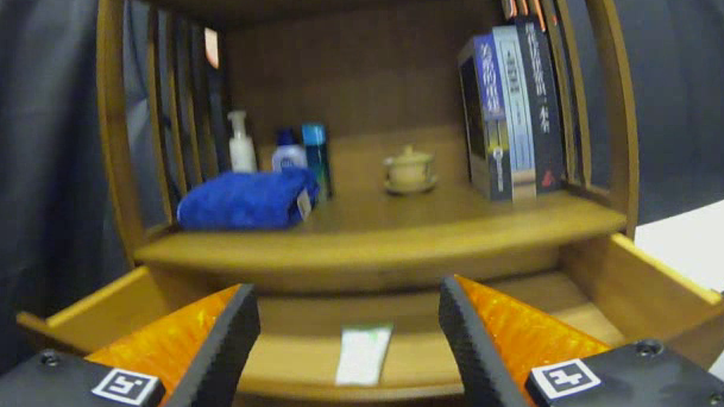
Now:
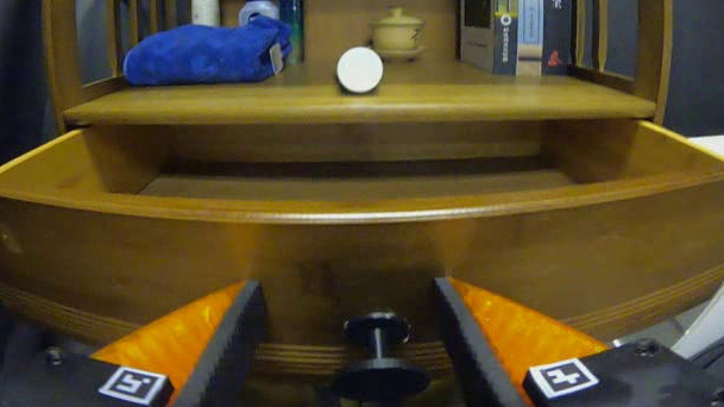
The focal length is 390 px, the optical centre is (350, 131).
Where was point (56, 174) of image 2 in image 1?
[116, 287]
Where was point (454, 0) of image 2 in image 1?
[461, 126]
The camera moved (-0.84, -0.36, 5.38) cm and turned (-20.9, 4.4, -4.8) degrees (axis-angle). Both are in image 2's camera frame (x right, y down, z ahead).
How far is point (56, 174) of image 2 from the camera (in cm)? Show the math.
Same point in image 1: (116, 287)
Lens distortion: too large to triangulate
Depth by eye ≈ 24.1 cm
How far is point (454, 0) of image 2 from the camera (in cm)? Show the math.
Same point in image 1: (461, 126)
Lens distortion: too large to triangulate
Depth by eye ≈ 59.6 cm
